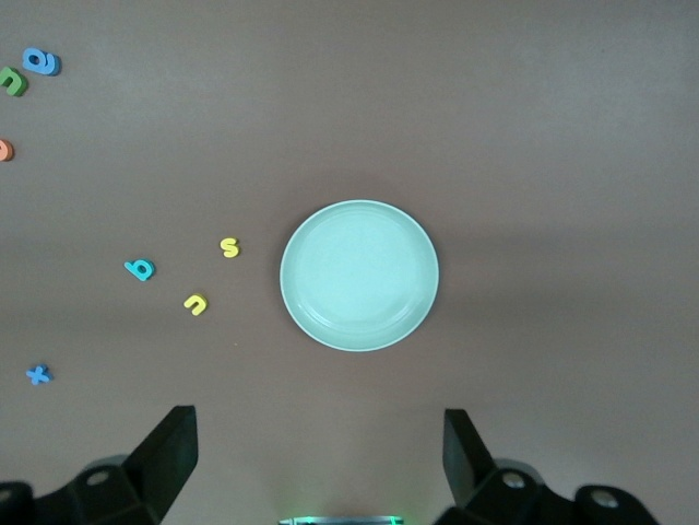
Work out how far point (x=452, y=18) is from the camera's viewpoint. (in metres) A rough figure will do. The depth is 0.47 m.
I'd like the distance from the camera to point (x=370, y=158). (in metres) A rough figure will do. Approximately 0.51 m.
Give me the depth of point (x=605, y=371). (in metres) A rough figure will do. Approximately 0.60 m.
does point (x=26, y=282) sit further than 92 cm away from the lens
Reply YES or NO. NO
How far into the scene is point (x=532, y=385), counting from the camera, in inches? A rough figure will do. Looks like 24 in.
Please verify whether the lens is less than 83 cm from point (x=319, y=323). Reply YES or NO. YES
